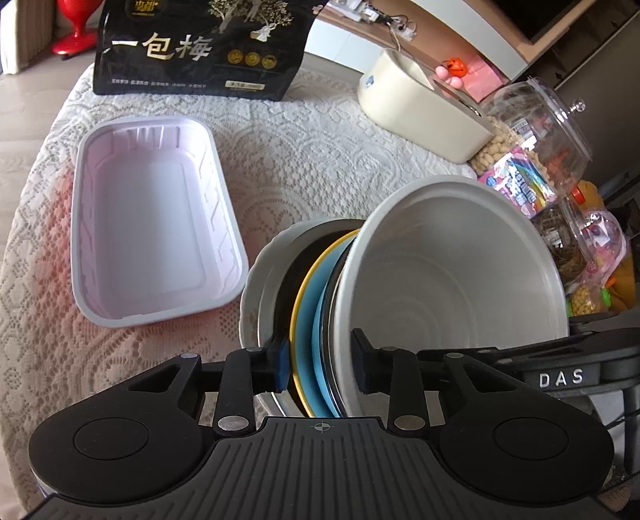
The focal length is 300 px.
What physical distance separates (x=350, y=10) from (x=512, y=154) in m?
1.487

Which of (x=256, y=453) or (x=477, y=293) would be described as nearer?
(x=256, y=453)

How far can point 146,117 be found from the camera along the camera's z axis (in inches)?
8.07

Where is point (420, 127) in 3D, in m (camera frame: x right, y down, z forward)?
(0.156, -0.215, 0.420)

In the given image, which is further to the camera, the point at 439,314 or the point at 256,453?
the point at 439,314

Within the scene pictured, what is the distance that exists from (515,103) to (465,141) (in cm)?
15.9

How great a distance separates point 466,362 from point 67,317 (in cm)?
22.8

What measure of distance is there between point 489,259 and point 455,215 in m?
0.036

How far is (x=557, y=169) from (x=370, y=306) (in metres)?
0.567

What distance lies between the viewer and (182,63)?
0.238 metres

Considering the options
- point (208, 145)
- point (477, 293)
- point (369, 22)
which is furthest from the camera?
point (369, 22)

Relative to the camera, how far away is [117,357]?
0.156m

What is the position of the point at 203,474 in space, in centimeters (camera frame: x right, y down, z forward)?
(-2.2, 3.9, 4.2)

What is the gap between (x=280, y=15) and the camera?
24.2cm

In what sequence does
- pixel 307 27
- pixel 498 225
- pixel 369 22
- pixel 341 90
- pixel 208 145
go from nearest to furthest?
1. pixel 498 225
2. pixel 208 145
3. pixel 307 27
4. pixel 341 90
5. pixel 369 22

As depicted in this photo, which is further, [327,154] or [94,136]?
[327,154]

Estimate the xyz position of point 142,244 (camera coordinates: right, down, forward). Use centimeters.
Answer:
(-13.6, -1.5, 19.7)

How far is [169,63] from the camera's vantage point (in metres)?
0.229

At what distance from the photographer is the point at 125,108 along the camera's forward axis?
23.3cm

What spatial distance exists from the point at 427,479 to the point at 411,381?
3.8 cm

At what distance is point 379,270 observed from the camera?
16.9cm

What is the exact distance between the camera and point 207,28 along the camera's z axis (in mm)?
216

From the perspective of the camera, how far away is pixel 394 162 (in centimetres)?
39.7
